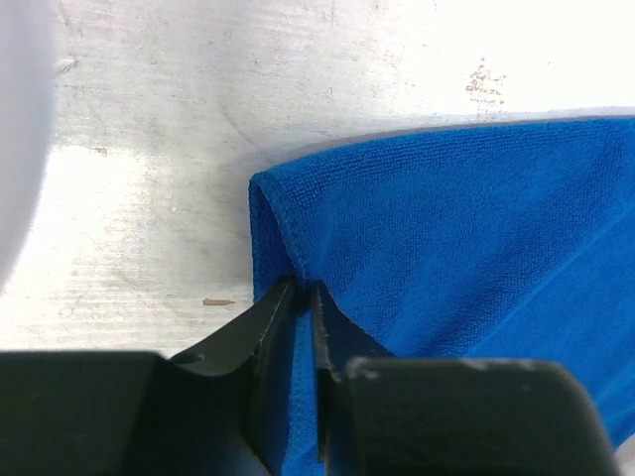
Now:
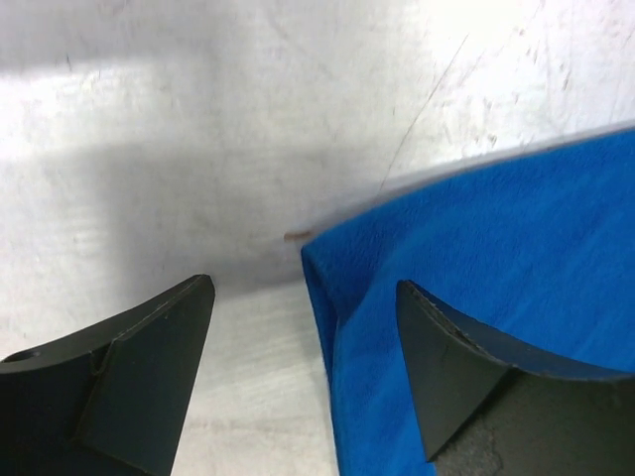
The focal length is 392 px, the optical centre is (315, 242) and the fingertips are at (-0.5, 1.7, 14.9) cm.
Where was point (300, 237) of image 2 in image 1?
[219, 304]
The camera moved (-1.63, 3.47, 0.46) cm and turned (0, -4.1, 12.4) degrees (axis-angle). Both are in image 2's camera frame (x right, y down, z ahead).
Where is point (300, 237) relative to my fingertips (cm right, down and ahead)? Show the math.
Same point in image 1: (219, 304)
Lens distortion: small
Without the rotation = (219, 304) rotated by (0, 4.1, -12.4) degrees = (263, 319)
Shift in y = 319 - 237 = 82 px
Pixels from centre = 319 - 242 = 77 px
Depth = (focal length * move down - pixels from centre * move ahead) / shift = (392 * 3.47 - 77 * 0.46) / 82 = (1360.24 - 35.42) / 82 = 1324.82 / 82 = 16.2 cm
Right of the camera = (x - centre x) * depth / focal length = (300 - 315) * 16.2 / 392 = -0.6 cm
Down from the camera = (y - centre y) * depth / focal length = (237 - 242) * 16.2 / 392 = -0.2 cm
Offset = (right, down, depth) - fingertips = (-0.6, -0.2, 16.2) - (-0.5, 1.7, 14.9) = (-0.1, -1.9, 1.3) cm
Between the fingers? no
